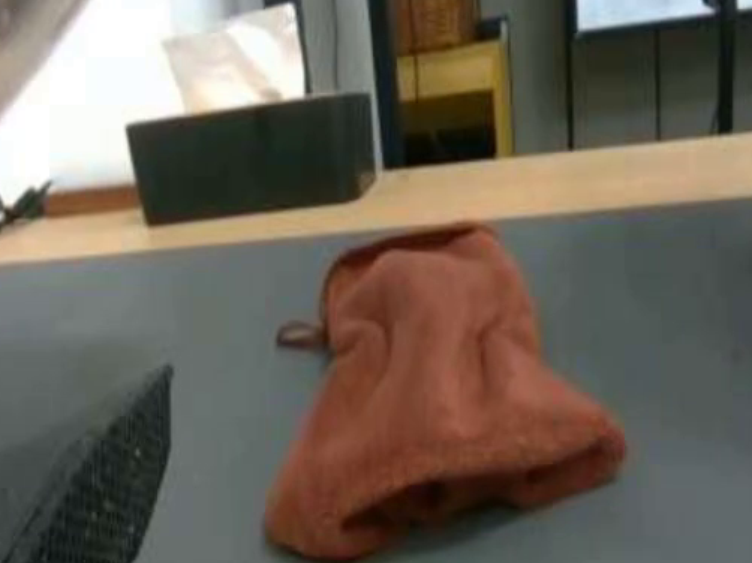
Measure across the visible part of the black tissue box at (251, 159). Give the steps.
True size ≈ 24.8 cm
Endpoints: (136, 176), (371, 142)
Size in pixels = √((371 - 136)² + (176 - 142)²) = 237 px
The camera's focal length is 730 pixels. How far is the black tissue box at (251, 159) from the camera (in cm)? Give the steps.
Distance from the camera = focal length · true size / size in pixels = 730 · 24.8 / 237 = 76.4 cm
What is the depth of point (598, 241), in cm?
50.8
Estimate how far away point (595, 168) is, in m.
0.73
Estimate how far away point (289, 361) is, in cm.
38.7
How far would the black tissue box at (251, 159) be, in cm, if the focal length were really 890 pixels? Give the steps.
Distance from the camera = focal length · true size / size in pixels = 890 · 24.8 / 237 = 93.1 cm
